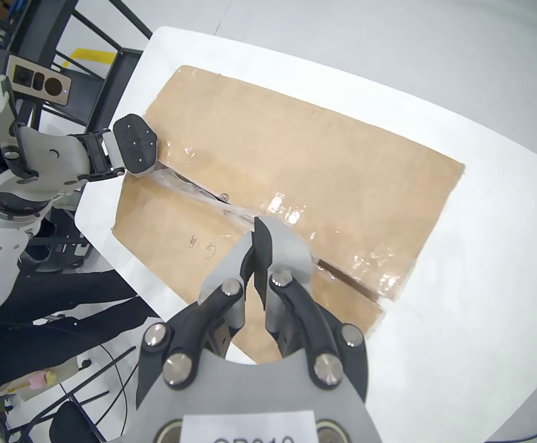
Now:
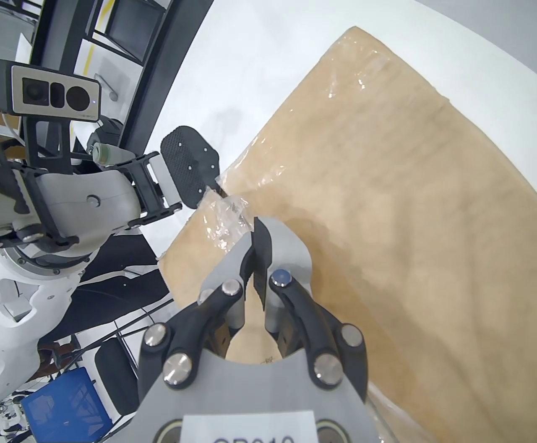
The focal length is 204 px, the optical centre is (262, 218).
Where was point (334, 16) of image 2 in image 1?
[213, 63]
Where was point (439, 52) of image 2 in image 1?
[268, 71]
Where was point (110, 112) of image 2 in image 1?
hidden
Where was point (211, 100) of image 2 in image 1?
hidden
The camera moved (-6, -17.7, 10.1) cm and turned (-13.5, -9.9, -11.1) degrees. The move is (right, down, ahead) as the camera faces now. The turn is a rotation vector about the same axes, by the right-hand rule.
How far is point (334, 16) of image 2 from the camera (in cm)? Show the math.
In image 1: (213, 63)
Lens distortion: too large to triangulate
Depth ~ 24.9 cm
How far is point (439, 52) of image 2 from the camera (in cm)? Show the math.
In image 1: (268, 71)
Lens distortion: too large to triangulate
Depth ~ 19.9 cm
